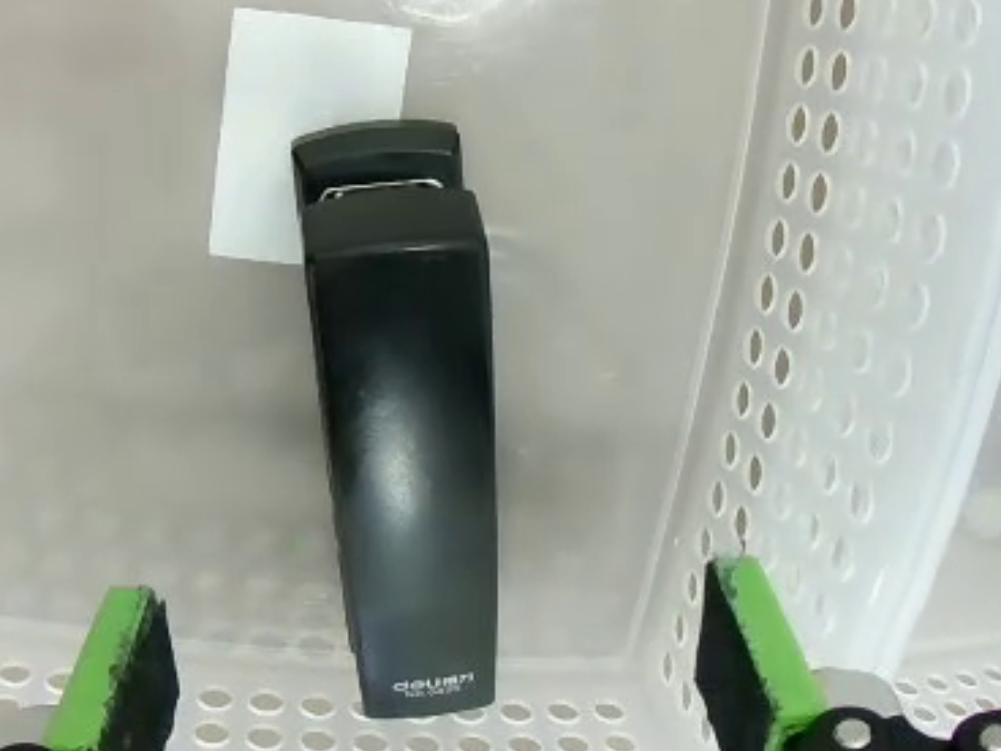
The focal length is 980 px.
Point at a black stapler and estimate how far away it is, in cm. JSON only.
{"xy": [393, 425], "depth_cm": 15.7}
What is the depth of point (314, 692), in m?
0.222
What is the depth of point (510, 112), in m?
0.196
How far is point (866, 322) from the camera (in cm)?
16.3
